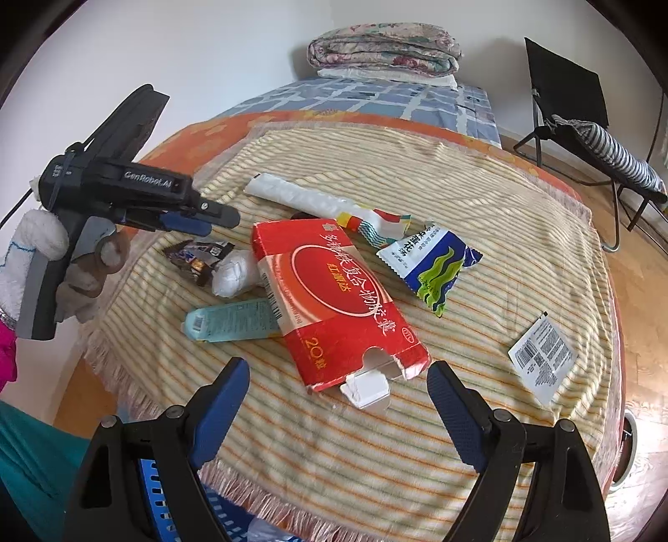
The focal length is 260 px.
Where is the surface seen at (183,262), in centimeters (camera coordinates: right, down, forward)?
(-15.1, -2.7, 22.1)

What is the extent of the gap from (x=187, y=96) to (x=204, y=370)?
3.282 ft

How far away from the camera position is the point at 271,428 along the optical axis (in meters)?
0.154

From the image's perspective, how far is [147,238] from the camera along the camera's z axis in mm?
281

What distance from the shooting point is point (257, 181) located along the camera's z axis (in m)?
0.282

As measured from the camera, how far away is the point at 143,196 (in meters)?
0.130

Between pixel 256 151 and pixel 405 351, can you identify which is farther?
pixel 256 151

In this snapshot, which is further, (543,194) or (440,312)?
(543,194)

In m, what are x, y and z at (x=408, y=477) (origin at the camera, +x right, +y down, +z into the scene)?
(0.047, 0.123, 0.130)

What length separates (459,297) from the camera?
0.199 meters

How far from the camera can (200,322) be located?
0.189 m

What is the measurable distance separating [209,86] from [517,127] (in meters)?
1.730

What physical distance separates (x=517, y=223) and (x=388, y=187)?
6.55 inches

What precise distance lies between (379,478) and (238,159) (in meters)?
0.443

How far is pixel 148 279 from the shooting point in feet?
0.764

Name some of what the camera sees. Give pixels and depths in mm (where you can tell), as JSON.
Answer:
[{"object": "long white foil wrapper", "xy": [301, 195], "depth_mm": 257}, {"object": "blue plastic basket", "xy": [158, 508]}, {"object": "flat red cardboard box", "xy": [334, 300], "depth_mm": 168}, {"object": "small white printed sachet", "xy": [542, 355], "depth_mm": 162}]

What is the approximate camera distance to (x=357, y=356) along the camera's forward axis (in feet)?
0.482

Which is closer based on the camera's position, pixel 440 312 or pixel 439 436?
pixel 439 436
